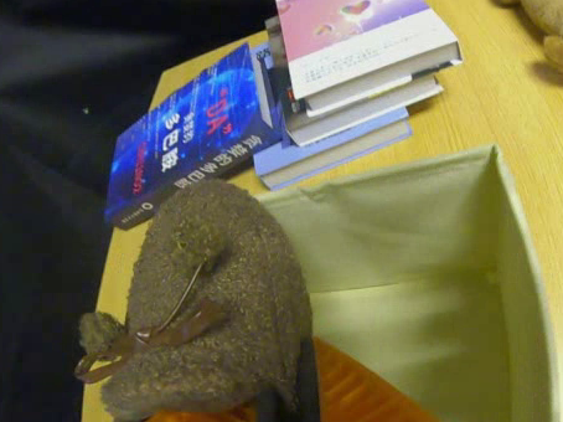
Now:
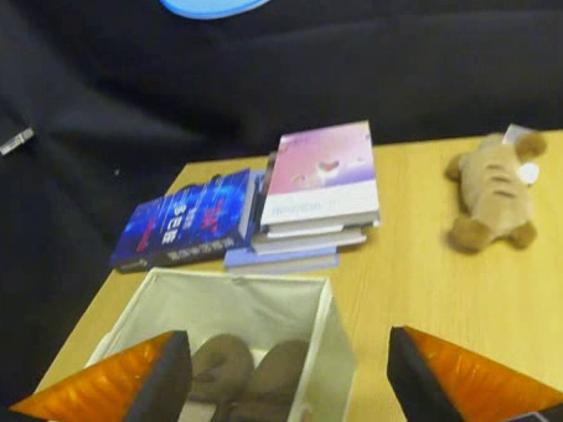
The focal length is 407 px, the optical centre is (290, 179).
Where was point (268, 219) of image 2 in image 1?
[303, 90]
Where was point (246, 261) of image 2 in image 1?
[285, 161]
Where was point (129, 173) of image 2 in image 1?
[100, 107]
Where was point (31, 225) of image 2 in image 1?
[10, 204]
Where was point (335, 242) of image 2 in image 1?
[403, 102]
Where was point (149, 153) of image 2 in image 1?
[116, 76]
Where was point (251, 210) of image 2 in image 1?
[269, 91]
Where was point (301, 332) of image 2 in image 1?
[441, 240]
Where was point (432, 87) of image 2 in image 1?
out of view
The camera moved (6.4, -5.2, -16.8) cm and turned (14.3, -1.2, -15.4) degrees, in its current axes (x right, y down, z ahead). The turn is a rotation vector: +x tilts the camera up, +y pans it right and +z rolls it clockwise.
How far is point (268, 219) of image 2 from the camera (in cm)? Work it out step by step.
Match in image 1: (303, 90)
Lens distortion: too large to triangulate
Depth ~ 51.9 cm
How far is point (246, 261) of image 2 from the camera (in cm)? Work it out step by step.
Match in image 1: (285, 161)
Lens distortion: too large to triangulate
Depth ~ 54.2 cm
